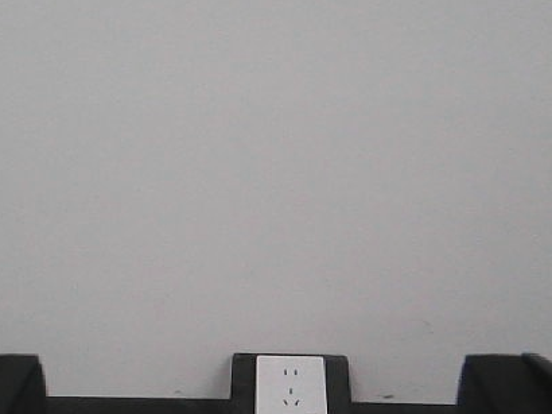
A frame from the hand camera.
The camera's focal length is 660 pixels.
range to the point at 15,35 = 732 millimeters
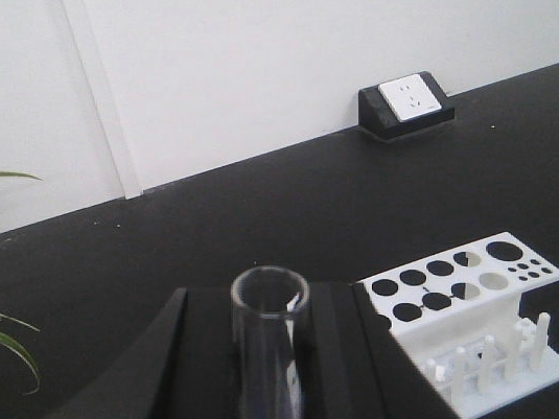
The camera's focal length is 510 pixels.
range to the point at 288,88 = 874 millimeters
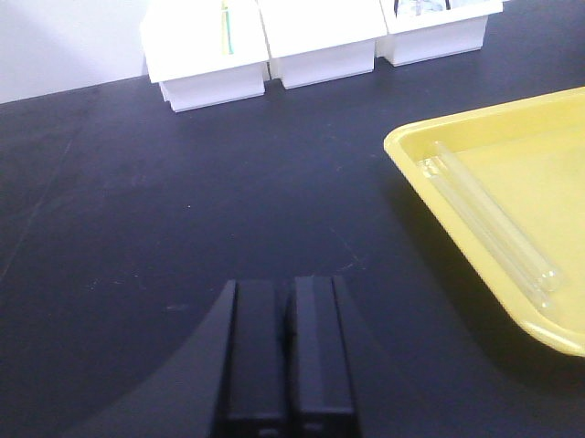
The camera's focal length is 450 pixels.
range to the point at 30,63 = 761 millimeters
